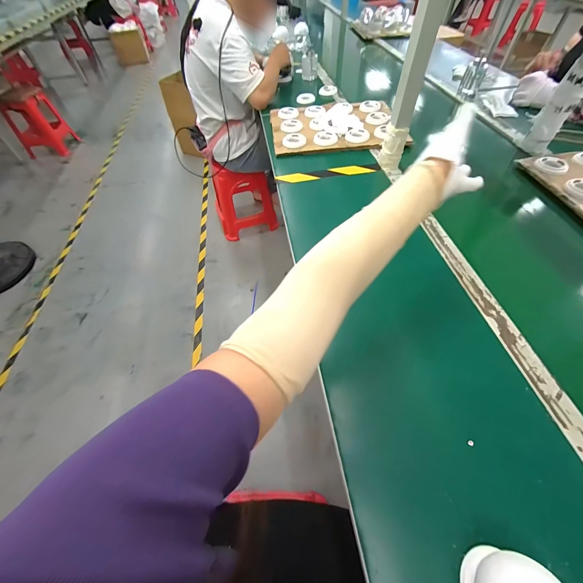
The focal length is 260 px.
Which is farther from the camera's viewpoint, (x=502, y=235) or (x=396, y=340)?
(x=502, y=235)

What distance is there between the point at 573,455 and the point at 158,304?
153.8 cm

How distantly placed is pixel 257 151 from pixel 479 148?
999mm

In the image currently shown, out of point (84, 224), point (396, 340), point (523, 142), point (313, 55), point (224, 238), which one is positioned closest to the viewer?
point (396, 340)

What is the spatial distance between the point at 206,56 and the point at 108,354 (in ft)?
4.657

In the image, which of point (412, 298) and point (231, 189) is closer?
point (412, 298)

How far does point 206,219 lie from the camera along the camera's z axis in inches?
77.69

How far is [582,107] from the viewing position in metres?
0.896

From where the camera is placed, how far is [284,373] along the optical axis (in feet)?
0.638

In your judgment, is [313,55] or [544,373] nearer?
[544,373]

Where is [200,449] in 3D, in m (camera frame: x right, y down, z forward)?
(-0.059, 0.103, 0.172)

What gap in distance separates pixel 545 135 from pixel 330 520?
3.671ft

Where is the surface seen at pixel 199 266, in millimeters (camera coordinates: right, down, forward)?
(-581, -158, 1677)

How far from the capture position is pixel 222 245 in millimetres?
1751

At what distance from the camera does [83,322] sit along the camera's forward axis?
1.396 m

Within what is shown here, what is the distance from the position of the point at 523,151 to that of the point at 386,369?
2.826 ft

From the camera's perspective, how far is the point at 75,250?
1.823 metres

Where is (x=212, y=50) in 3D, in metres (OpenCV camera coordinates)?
(-0.304, -0.931, 1.023)

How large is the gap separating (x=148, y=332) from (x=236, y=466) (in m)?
1.463

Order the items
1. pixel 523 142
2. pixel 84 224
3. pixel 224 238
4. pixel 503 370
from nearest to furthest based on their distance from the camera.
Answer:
1. pixel 503 370
2. pixel 523 142
3. pixel 224 238
4. pixel 84 224

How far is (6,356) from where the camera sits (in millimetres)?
1323

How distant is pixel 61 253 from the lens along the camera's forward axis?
5.863ft

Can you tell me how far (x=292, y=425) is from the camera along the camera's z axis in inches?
39.64
